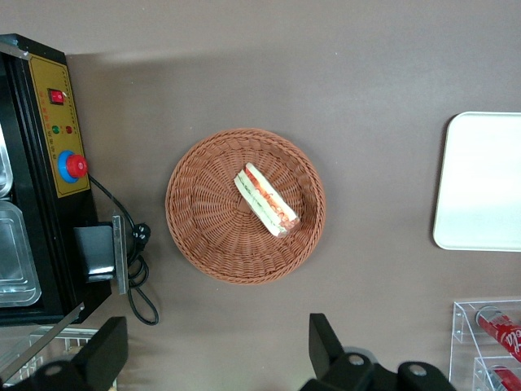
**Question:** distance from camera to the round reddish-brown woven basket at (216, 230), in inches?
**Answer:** It's roughly 24.6 in from the lens.

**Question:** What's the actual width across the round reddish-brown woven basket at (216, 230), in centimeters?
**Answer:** About 29.1 cm, judging by the image.

